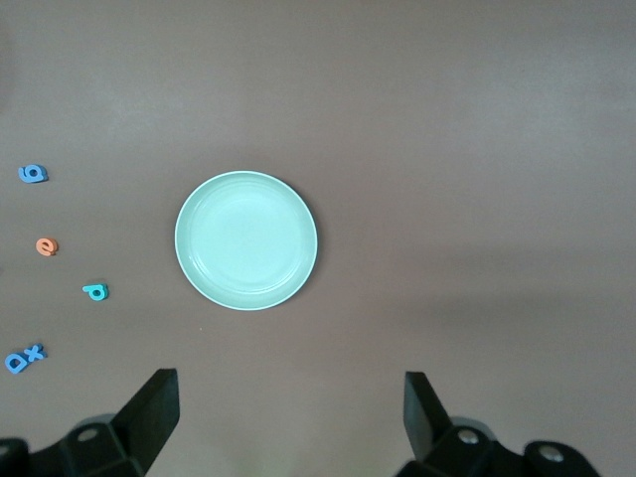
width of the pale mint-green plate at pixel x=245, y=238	199 mm.
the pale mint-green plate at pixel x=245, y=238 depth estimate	555 mm.
